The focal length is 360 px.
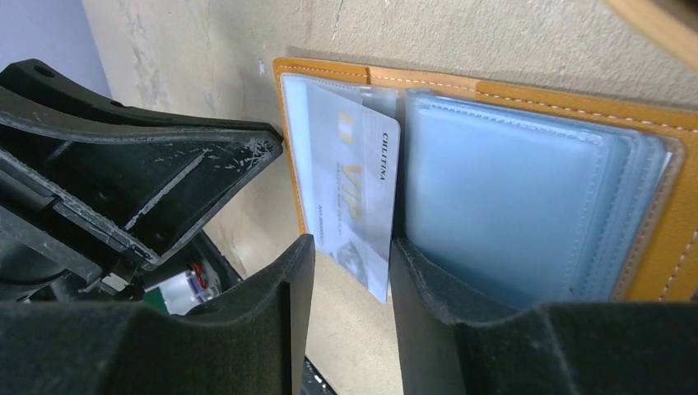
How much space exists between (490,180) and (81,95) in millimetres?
189

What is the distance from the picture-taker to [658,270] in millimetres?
80

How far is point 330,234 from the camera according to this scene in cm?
17.2

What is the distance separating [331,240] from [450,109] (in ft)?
0.31

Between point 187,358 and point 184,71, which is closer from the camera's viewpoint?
point 187,358

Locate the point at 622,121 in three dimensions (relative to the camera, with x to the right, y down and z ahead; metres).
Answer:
(0.060, -0.018, 0.079)

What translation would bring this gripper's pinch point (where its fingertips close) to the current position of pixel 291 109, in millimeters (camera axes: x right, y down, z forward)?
(-26, -57, 7)

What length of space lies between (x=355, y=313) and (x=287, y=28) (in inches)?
6.05

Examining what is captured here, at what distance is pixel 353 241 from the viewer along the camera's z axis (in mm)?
159

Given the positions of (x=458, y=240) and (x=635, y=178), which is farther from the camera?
(x=458, y=240)

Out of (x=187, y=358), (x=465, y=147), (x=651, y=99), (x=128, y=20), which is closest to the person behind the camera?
(x=187, y=358)

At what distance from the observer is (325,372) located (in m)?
0.28

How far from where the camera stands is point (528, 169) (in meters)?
0.09

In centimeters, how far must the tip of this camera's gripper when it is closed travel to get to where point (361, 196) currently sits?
2.0

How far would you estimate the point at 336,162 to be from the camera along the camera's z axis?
147 mm

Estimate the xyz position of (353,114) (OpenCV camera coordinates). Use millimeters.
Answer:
(-1, -32, 128)

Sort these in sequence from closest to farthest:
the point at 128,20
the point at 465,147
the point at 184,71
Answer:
the point at 465,147
the point at 184,71
the point at 128,20

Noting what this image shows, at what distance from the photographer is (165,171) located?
0.16 meters

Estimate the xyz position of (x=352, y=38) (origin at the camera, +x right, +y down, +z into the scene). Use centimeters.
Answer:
(-0.1, -6.1, 13.1)

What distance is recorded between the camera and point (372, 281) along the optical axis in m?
0.16

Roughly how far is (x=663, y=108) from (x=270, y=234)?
0.23 m

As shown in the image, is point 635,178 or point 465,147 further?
point 465,147

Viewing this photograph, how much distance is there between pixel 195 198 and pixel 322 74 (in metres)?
0.09

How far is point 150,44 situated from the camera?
0.30 metres

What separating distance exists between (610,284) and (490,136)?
0.05m

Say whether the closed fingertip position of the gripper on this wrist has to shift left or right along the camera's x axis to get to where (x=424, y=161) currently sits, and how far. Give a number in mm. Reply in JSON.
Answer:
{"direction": "right", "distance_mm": 24}

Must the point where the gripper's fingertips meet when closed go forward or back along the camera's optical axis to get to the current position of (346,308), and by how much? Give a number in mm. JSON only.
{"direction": "forward", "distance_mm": 66}
